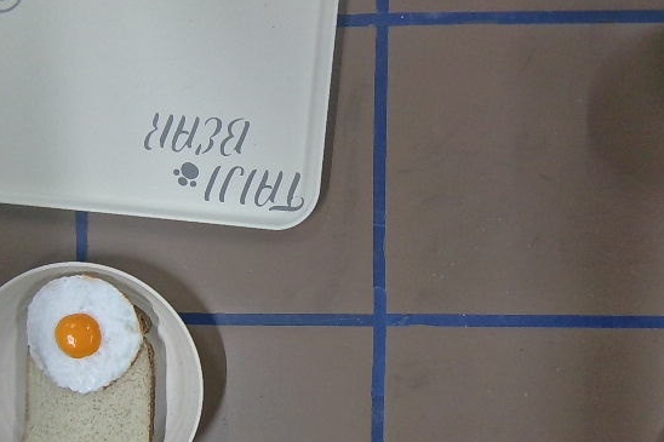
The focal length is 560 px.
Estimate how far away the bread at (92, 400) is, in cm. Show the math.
Actual size ≈ 10.4 cm
Edge pixels: (25, 396), (152, 404)
Apparent size = sqrt((152 - 25)^2 + (404 - 396)^2) = 127 px
Distance = focal length * actual size / apparent size = 560 * 10.4 / 127 = 45.9 cm
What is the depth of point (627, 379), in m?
0.448
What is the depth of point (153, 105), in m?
0.454
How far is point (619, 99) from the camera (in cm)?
43.7
